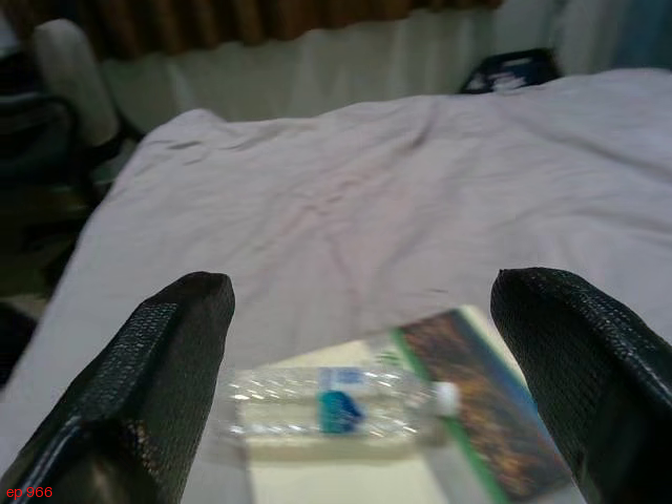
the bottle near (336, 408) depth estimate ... 34.3 cm
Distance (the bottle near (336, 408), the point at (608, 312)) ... 30.1 cm
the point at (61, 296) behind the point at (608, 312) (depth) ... 50.7 cm
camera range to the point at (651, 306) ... 46.5 cm
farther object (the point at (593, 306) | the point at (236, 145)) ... the point at (236, 145)
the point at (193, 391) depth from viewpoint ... 7.6 cm
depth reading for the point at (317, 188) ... 74.6 cm
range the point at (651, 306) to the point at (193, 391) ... 54.4 cm
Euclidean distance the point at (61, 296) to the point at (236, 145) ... 47.3 cm
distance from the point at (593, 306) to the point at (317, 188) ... 68.9 cm
